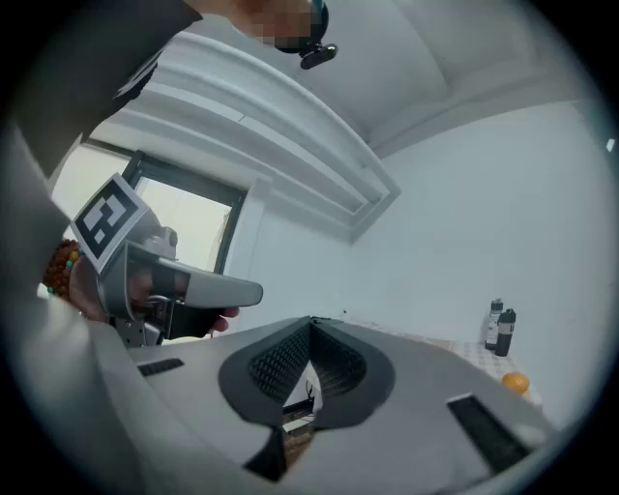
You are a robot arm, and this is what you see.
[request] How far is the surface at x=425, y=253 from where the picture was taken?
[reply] 87.0 centimeters
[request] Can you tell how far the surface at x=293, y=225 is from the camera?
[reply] 107.9 centimeters
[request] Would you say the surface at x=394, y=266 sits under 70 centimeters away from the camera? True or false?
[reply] false
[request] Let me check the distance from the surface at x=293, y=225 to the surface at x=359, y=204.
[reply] 80.1 centimeters
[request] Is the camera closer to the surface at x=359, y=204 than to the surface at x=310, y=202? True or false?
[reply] false
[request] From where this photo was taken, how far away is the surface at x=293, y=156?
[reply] 96.8 centimeters
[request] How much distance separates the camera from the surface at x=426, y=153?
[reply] 97.0 centimeters
